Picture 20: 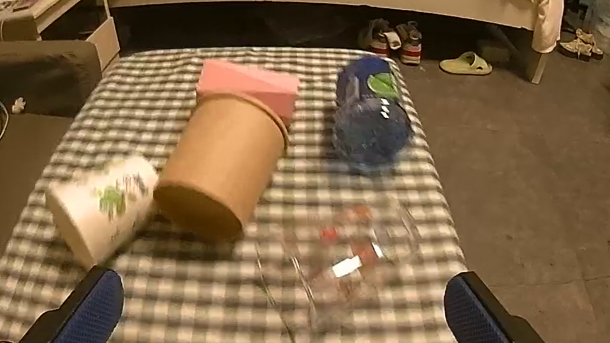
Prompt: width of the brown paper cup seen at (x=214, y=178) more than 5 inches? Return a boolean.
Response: false

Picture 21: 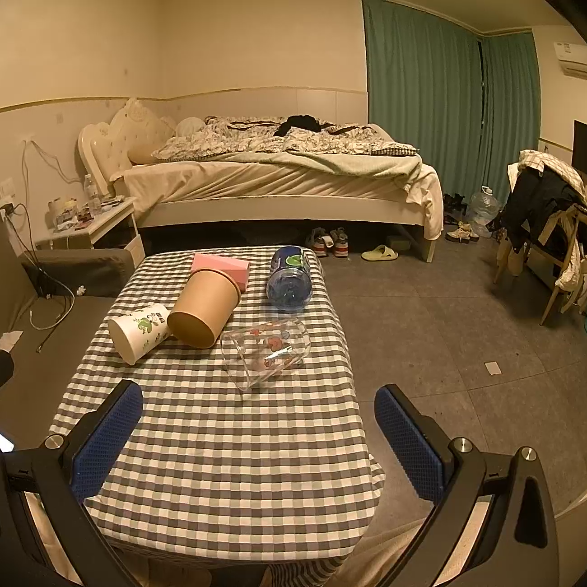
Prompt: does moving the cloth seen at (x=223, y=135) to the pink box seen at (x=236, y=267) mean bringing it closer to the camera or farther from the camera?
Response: closer

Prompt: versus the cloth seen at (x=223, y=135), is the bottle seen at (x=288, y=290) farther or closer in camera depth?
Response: closer

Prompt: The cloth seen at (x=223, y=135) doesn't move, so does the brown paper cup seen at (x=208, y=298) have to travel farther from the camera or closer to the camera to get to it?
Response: farther

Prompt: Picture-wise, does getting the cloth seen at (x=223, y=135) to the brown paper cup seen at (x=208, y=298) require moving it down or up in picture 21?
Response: down

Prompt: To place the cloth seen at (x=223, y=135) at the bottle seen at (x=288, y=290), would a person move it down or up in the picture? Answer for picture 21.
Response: down

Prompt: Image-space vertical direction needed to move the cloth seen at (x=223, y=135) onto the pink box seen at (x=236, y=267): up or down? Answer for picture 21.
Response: down

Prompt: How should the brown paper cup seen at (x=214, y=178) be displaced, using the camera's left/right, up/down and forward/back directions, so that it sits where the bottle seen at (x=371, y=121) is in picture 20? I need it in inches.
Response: right: 4.7; up: 1.7; forward: 2.6

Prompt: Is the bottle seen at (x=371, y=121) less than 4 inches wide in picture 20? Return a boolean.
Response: true

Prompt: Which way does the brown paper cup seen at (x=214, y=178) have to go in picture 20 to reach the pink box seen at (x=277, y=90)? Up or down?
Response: up

